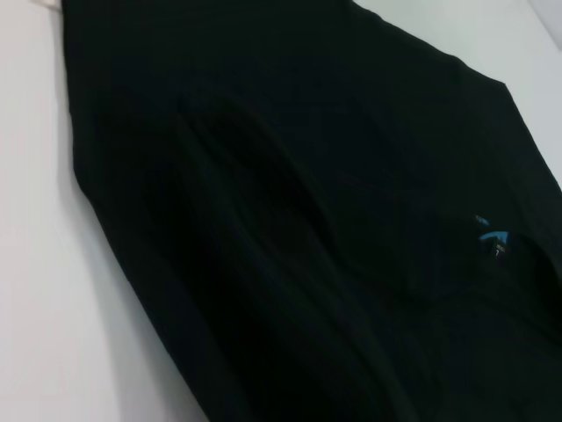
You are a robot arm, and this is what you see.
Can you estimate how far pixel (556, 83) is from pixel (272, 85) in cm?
60.4cm

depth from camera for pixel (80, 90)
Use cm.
24.5cm

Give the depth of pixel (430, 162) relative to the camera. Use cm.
41.6cm

